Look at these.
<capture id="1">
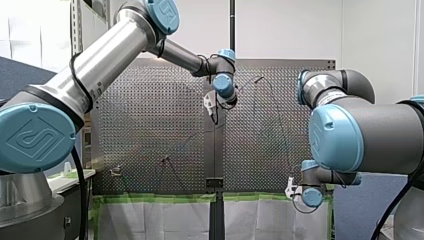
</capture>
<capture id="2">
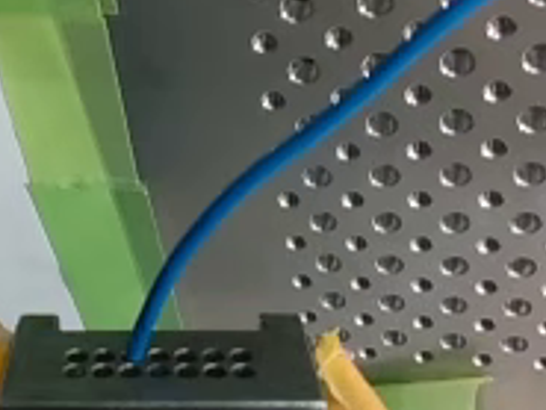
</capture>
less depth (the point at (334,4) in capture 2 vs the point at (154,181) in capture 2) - the point at (334,4) in capture 2
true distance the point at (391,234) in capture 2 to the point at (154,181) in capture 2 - 8.0 cm
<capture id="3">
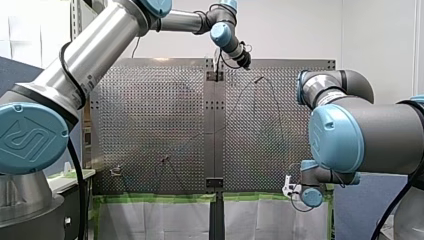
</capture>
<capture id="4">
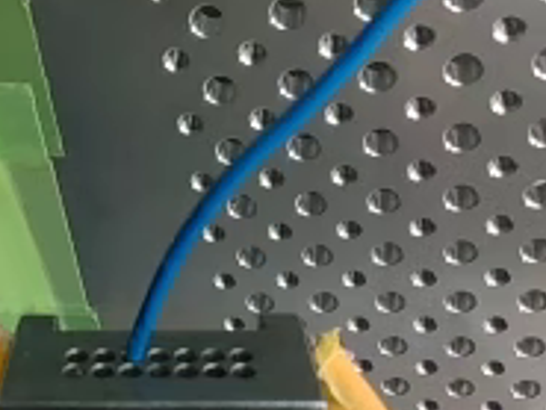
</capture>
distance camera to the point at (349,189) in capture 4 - 25.7 cm
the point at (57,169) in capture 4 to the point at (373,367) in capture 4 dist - 12.6 cm
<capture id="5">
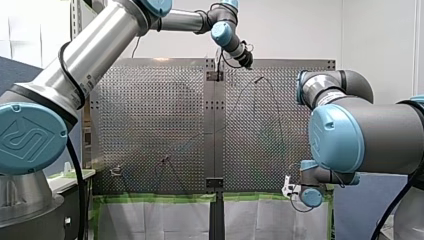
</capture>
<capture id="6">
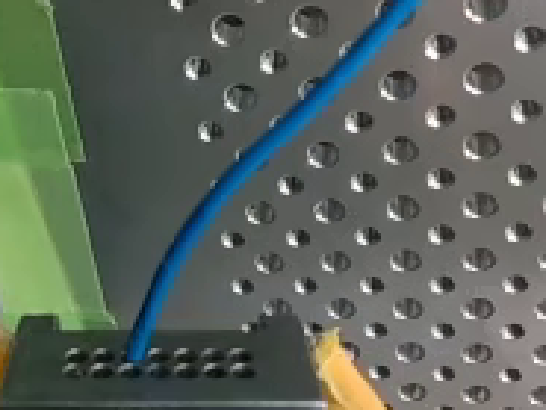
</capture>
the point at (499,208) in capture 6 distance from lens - 25.8 cm
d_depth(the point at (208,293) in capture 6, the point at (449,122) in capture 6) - 4.9 cm
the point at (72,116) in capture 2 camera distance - 28.1 cm
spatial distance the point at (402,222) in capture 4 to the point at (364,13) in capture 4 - 6.6 cm
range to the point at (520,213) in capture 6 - 25.8 cm
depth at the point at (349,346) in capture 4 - 30.0 cm
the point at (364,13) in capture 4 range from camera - 22.4 cm
